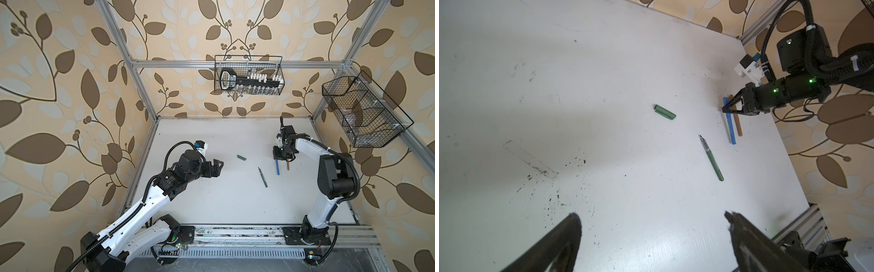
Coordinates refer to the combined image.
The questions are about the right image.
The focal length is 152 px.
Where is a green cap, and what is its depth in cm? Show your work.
Position in the image: (664, 112)
Edge pixels: (654, 106), (674, 118)
Size in pixels = sqrt((674 - 654)^2 + (118 - 106)^2) = 23 px
True size: about 5.8 cm
Distance = focal length * true size / size in pixels = 152 * 5.8 / 23 = 38.3 cm
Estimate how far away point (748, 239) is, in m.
0.076
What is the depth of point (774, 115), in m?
0.675
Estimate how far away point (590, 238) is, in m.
0.243
